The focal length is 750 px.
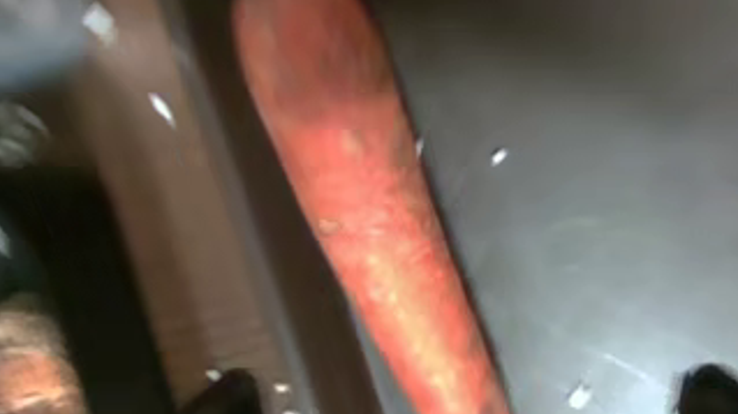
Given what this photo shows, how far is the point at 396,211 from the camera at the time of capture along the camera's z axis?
0.503 feet

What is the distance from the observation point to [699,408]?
85 mm

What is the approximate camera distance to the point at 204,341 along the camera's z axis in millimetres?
195

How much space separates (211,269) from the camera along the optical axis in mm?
190

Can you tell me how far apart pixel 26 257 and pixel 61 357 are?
2.4 cm

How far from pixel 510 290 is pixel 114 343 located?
9.2 cm

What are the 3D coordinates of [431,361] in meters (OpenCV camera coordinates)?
(0.014, 0.032, 0.162)

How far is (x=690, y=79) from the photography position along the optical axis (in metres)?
0.155

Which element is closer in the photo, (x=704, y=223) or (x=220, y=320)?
(x=704, y=223)

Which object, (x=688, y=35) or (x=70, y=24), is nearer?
(x=688, y=35)

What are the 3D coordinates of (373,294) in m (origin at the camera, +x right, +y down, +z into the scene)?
(0.002, 0.018, 0.158)

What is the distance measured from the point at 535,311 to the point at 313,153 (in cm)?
6.6

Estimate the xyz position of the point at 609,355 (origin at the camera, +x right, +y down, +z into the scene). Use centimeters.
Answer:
(5.7, 3.5, 17.4)

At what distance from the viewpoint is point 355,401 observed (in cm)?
19.0

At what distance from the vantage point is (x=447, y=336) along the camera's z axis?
16.1 centimetres

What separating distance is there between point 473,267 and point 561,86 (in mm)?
46

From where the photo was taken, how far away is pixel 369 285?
15.7 centimetres

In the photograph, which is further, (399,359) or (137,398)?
(137,398)

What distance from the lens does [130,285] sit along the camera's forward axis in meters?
0.192

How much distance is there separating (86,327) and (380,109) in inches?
3.37

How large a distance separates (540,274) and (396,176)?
0.045 meters
